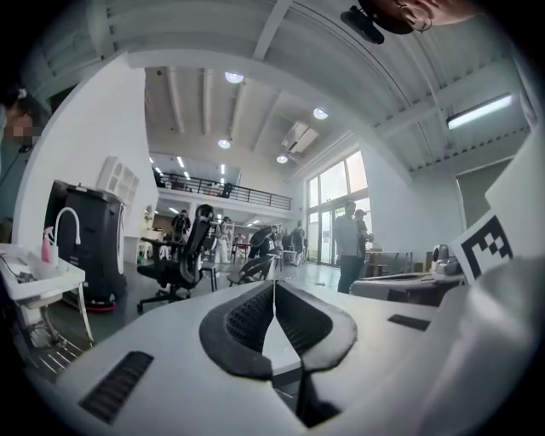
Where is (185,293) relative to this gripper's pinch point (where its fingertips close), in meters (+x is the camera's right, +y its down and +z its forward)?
(-1.138, 0.920, 1.204)

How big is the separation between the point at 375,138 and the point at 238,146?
628.2 cm

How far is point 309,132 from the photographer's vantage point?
174.14 inches

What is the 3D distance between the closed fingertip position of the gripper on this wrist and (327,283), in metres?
3.184

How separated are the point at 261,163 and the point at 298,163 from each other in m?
1.974

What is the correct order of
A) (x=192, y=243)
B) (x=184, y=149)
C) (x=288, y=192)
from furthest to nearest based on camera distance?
(x=288, y=192)
(x=184, y=149)
(x=192, y=243)

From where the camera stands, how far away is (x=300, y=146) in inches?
208.16

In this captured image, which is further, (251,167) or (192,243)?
(251,167)

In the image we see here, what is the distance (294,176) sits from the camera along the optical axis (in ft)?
22.386

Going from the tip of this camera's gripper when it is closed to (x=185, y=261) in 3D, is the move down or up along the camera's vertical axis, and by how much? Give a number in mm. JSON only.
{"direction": "down", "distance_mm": 325}

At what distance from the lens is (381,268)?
3.324 feet

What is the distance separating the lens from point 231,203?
6.079 metres

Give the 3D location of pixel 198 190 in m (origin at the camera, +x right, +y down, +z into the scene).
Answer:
(-3.671, -1.353, 5.735)

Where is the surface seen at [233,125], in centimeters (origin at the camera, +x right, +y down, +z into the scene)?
(-179.4, -418.5, 494.7)

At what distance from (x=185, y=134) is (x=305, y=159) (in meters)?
6.134

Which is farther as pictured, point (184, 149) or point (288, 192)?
point (288, 192)

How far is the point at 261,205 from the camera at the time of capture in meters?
6.703

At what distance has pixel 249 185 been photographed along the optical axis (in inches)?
258.03

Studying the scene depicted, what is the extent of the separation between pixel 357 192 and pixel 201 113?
722.3 centimetres

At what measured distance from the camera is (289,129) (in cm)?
504.2

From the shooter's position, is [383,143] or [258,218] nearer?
[383,143]

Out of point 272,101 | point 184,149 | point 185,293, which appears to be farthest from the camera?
point 184,149

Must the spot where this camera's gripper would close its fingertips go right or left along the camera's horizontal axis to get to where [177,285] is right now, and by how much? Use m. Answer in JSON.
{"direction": "left", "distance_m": 0.958}

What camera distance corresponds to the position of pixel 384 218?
2.789 metres

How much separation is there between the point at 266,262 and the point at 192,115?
694.0 cm

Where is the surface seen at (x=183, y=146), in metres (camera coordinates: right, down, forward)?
(-4.335, -3.469, 4.972)

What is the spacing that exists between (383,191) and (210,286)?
4.594m
